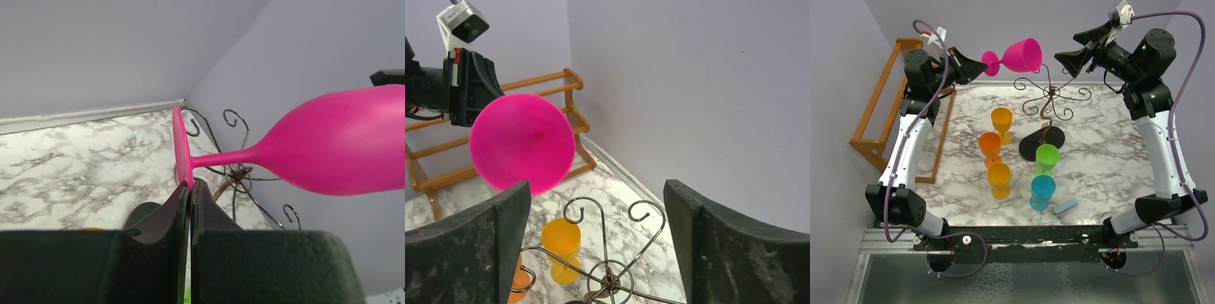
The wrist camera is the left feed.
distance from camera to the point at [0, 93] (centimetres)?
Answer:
46.9 centimeters
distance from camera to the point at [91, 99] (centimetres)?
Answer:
65.0 centimeters
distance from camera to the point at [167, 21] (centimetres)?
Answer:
57.3 centimeters
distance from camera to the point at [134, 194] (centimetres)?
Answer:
62.0 centimeters
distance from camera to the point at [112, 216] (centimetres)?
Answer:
55.3 centimeters
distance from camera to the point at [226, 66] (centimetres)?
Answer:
89.7 centimeters
